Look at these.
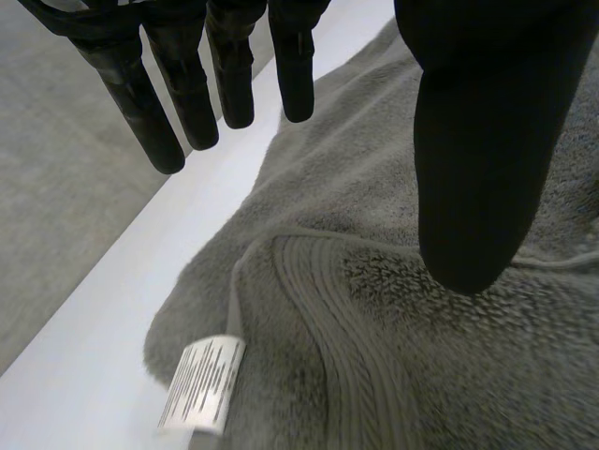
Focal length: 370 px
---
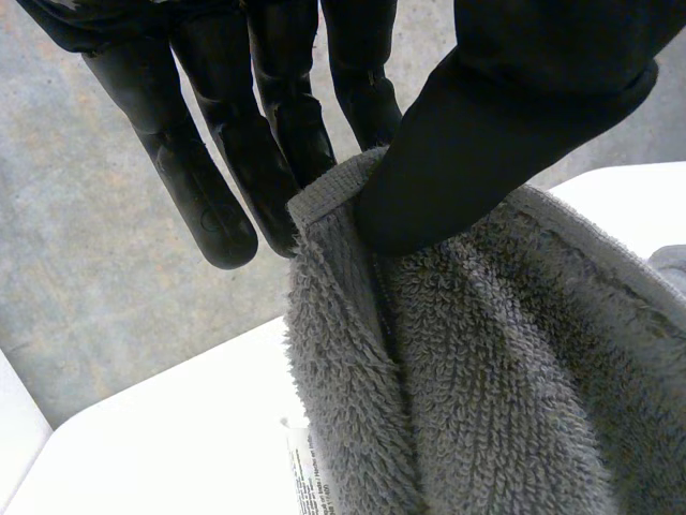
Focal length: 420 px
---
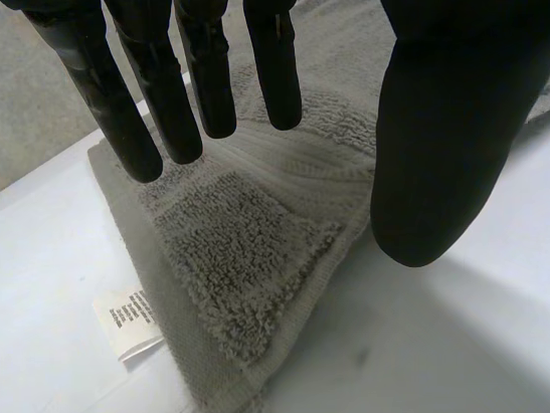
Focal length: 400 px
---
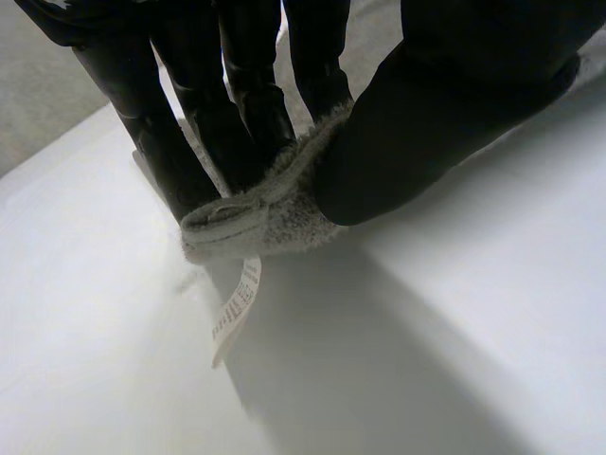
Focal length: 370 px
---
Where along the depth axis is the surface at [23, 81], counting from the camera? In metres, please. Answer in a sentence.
I'd estimate 0.591 m.
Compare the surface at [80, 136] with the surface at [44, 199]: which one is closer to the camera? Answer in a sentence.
It looks like the surface at [44, 199] is nearer.
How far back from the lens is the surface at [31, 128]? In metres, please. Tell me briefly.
Depth: 0.624 m.
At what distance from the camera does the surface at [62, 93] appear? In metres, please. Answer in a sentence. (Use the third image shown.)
That's 0.567 m.
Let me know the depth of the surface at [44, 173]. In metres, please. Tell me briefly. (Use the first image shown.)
Maybe 0.508 m.
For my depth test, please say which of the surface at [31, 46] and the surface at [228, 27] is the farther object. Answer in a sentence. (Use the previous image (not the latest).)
I'd go with the surface at [228, 27].
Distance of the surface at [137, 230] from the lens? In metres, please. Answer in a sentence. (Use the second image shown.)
The camera is 0.681 m from the surface at [137, 230].
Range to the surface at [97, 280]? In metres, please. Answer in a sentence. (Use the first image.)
It's about 0.511 m away.
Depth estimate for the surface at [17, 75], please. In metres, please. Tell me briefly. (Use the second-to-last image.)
About 0.537 m.
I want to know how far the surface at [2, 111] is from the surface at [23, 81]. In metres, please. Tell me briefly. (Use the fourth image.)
approx 0.059 m
